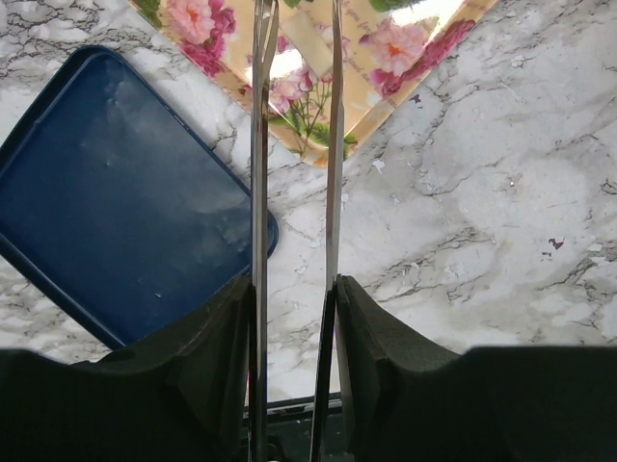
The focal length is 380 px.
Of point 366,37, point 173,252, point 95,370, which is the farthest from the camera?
point 173,252

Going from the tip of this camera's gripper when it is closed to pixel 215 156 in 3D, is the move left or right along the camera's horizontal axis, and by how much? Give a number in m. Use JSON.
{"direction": "left", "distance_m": 0.060}

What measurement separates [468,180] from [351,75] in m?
0.10

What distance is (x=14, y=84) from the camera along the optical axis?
10.42 inches

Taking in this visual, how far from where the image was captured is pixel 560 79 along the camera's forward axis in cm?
22.5

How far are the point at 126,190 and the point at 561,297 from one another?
326mm

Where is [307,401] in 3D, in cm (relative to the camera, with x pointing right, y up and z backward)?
(-0.4, -14.3, -32.3)

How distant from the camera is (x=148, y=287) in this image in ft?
0.99

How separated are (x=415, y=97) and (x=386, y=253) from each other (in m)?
0.11

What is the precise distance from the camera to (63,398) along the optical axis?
0.125ft

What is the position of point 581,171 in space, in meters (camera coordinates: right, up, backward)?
(0.173, 0.041, -0.239)

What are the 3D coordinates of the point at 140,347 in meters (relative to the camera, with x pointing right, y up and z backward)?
(-0.035, -0.023, -0.078)

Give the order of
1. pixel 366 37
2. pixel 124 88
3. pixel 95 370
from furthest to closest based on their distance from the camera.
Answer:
pixel 124 88, pixel 366 37, pixel 95 370

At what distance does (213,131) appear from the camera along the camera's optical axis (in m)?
0.26

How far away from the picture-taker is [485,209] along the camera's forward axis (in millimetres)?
254

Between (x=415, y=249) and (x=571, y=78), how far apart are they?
0.460ft

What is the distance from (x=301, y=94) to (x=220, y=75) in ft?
0.17

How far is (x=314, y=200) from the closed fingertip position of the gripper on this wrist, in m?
0.12

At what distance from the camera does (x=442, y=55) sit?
212 millimetres

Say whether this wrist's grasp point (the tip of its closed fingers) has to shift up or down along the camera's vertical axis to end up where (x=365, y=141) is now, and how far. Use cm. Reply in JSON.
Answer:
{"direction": "up", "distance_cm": 8.1}

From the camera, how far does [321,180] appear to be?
0.856ft

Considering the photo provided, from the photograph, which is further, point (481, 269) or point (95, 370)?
point (481, 269)

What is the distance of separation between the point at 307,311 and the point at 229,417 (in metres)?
0.20

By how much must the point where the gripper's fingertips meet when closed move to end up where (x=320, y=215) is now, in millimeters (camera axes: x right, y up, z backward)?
(13, 33, -120)

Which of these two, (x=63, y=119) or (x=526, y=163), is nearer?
(x=526, y=163)

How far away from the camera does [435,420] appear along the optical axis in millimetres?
42
